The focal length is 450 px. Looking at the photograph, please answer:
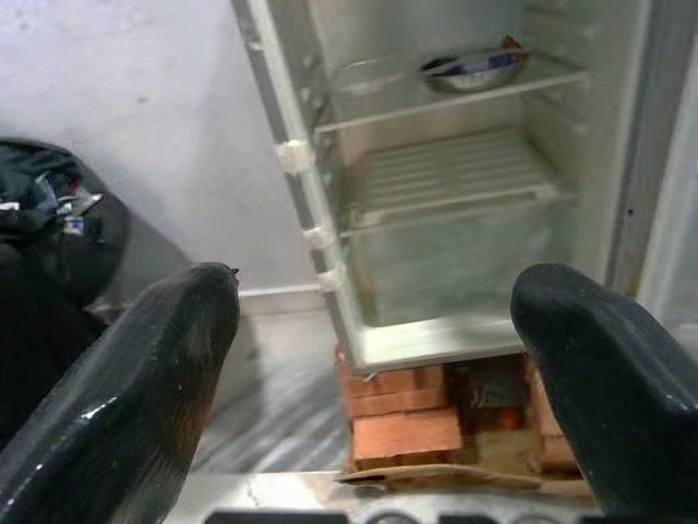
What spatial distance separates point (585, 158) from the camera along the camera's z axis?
2.056 feet

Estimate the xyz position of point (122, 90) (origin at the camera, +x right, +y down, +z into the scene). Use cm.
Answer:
(-48.8, -37.1, 94.3)

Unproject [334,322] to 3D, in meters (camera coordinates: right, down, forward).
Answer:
(-0.028, 0.096, 0.727)

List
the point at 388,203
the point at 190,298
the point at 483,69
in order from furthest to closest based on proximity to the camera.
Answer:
the point at 388,203, the point at 483,69, the point at 190,298

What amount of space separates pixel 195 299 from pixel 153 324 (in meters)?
0.011

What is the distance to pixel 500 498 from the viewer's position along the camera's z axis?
0.784 m

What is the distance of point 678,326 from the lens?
1.709 ft

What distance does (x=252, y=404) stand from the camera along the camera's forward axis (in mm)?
1054

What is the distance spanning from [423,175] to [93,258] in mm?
626

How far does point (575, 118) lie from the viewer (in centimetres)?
63.3

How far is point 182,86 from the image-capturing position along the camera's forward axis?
0.927 m

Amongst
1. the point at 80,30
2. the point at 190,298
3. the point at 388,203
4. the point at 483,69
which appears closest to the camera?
the point at 190,298

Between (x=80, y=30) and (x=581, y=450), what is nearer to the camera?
(x=581, y=450)

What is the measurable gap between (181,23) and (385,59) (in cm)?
40.5

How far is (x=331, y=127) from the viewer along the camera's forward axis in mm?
611

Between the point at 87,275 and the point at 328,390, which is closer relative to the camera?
the point at 87,275

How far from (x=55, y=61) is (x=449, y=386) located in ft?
3.434

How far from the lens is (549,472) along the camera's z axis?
2.497 feet

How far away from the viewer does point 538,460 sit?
2.506 feet

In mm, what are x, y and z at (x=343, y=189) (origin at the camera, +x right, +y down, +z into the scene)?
(-14, -128, 771)

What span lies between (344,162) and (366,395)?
447 millimetres

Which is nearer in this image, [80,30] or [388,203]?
[388,203]

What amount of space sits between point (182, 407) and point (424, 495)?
2.815 feet
